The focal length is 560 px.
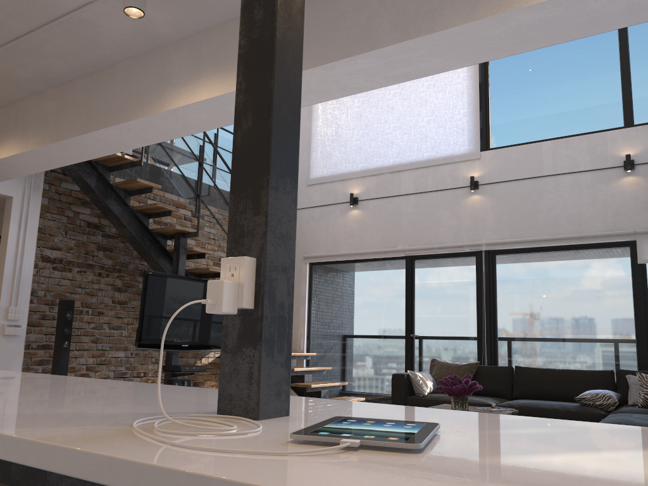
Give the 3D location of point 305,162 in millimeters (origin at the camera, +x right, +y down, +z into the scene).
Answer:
(-274, -1346, 8515)

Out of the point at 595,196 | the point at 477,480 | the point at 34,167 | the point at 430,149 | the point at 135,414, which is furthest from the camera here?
the point at 430,149

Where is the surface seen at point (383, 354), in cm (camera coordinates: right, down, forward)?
(79, 136, 740)

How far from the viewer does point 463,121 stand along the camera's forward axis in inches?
284

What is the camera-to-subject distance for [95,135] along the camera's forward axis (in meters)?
3.84

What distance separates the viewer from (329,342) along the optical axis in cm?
788

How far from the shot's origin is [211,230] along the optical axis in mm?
6193

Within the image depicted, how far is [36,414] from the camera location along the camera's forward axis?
39.5 inches

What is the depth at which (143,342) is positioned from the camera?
5352mm

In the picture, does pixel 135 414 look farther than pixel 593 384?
No

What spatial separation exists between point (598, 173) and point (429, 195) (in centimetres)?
199

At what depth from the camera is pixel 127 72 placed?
3674 millimetres

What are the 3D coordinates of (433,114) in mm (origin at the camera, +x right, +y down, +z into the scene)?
(1452, -1820, 7465)

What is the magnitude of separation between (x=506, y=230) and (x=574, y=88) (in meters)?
1.83

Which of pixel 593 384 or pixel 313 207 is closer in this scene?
pixel 593 384

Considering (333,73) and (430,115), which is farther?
(430,115)

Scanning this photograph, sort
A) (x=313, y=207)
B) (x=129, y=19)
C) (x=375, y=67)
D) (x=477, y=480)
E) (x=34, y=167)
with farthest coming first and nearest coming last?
1. (x=313, y=207)
2. (x=34, y=167)
3. (x=129, y=19)
4. (x=375, y=67)
5. (x=477, y=480)

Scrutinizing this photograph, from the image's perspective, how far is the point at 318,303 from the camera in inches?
318

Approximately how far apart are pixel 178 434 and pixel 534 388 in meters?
5.58

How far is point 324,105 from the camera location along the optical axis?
8.47 metres

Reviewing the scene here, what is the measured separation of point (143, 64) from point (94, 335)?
11.2ft

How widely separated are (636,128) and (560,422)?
605 centimetres

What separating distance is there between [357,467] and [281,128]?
0.70m
